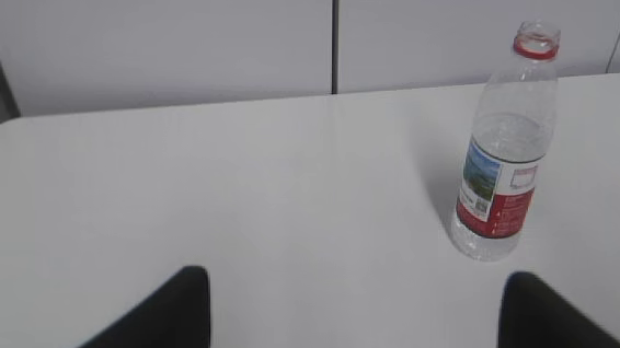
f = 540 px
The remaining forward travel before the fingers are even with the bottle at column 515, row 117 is 11.2 in.
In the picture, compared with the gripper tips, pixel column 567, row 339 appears lower.
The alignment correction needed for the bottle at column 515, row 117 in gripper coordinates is 4.7 in to the right and 1.9 in down.
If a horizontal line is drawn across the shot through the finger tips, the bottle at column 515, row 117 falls above it.
